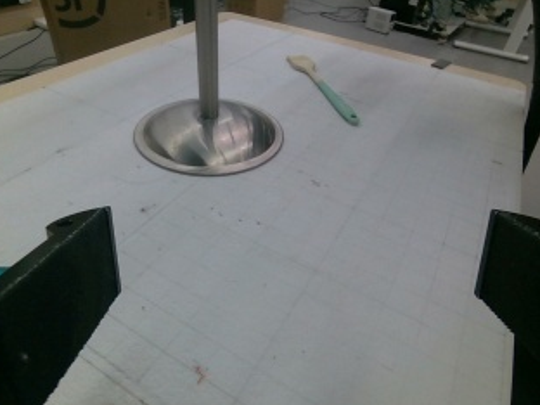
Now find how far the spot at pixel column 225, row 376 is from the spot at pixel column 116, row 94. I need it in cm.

35.4

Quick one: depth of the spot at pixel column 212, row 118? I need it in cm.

37.5

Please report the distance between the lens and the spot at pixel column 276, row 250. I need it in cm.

26.8

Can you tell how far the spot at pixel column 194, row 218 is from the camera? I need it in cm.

28.4

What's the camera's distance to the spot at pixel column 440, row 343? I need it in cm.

22.2

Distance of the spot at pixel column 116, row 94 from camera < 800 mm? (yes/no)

Yes

